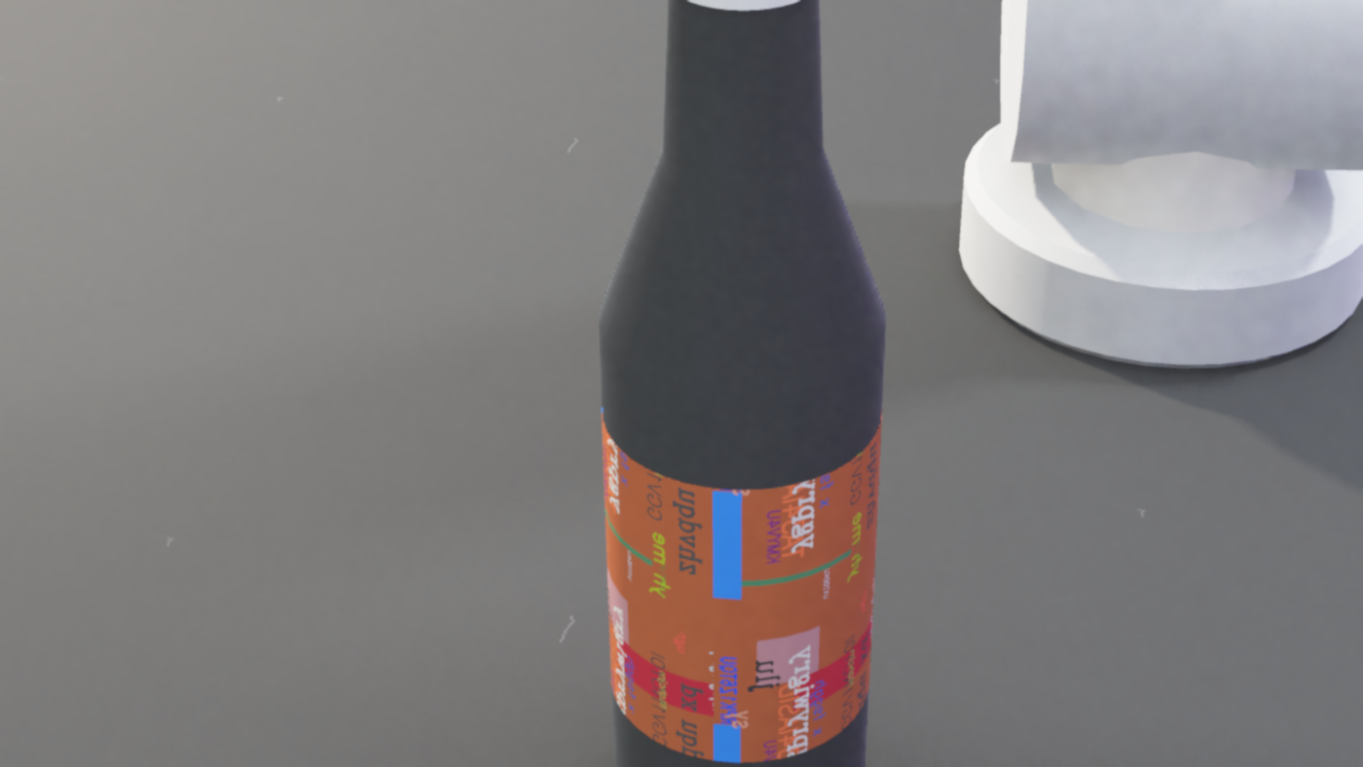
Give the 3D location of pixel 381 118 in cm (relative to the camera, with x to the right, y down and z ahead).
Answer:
(-11.3, -10.0, 85.1)

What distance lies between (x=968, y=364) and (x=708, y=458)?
0.867ft

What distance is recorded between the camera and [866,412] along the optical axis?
0.467 metres

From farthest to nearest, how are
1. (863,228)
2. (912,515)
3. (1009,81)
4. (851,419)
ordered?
1. (863,228)
2. (1009,81)
3. (912,515)
4. (851,419)

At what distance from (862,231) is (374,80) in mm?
217

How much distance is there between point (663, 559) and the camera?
47.7cm

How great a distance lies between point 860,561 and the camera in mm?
489

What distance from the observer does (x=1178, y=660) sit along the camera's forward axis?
0.590m

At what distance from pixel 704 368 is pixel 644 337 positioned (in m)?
0.015

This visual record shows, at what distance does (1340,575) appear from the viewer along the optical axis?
61.9 centimetres

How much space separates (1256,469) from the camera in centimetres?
66.0

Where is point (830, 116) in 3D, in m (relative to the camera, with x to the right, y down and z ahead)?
(0.056, -0.100, 0.848)

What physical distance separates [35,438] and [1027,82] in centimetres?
31.4

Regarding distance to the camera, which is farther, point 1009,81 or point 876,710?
point 1009,81

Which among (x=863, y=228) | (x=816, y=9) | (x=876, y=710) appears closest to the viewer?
(x=816, y=9)

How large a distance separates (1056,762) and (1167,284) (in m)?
0.184

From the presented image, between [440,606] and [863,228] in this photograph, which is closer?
[440,606]

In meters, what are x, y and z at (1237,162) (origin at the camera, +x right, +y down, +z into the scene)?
(0.170, -0.068, 0.693)

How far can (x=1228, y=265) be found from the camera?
68.8 cm

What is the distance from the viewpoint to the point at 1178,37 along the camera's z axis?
658 mm

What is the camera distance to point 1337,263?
2.287 ft

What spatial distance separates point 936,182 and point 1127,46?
153 millimetres
